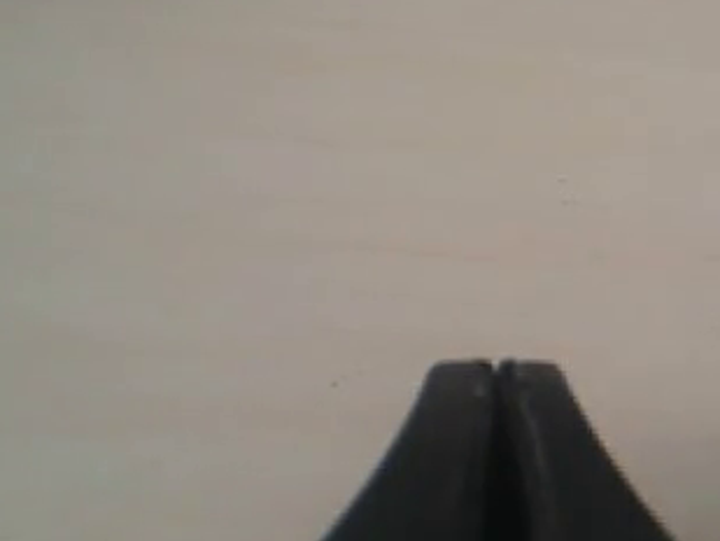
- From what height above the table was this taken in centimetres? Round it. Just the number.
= 28
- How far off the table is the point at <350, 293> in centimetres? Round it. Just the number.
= 0
